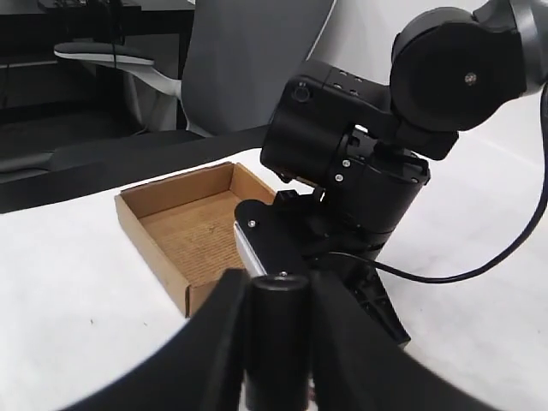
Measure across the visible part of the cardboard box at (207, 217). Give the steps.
Real span ≈ 15.7 cm
Edge pixels: (145, 261), (260, 180)
Span in pixels = sqrt((260 - 145)^2 + (261 - 180)^2) = 141 px
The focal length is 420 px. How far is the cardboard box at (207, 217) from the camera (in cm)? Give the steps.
Depth = focal length * real span / span in pixels = 420 * 15.7 / 141 = 46.8 cm
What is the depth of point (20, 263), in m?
0.395
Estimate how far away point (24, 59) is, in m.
2.379
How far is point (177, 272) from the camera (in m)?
0.356
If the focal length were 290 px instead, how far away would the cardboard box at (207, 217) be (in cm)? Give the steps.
Depth = focal length * real span / span in pixels = 290 * 15.7 / 141 = 32.3 cm
